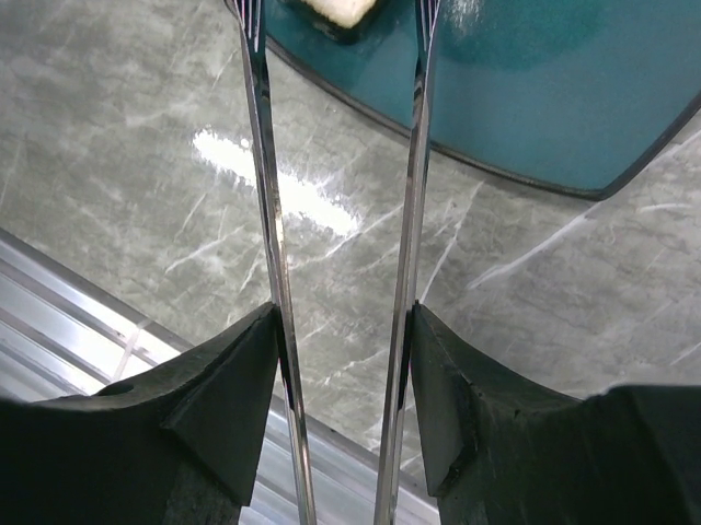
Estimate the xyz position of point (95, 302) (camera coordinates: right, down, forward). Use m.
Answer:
(-0.148, 0.024, 0.239)

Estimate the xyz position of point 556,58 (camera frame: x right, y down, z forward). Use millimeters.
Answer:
(72, -74, 156)

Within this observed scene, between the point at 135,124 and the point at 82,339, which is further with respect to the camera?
the point at 82,339

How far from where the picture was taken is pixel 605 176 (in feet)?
0.507

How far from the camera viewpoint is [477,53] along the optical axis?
161mm

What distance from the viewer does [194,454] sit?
0.075 m

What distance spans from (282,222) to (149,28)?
0.374 feet

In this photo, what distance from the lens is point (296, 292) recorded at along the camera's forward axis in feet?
0.704

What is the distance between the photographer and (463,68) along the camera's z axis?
0.534ft

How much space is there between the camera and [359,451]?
228mm

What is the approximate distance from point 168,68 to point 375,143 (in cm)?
10.5

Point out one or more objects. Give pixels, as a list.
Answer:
- white food block (340,9)

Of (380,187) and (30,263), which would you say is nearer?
(380,187)

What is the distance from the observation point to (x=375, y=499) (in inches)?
9.16

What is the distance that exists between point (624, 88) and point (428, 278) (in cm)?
10.5

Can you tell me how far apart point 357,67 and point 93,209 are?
0.523 feet

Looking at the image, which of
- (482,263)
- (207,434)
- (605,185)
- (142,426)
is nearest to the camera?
(142,426)

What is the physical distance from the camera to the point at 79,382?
0.255 meters
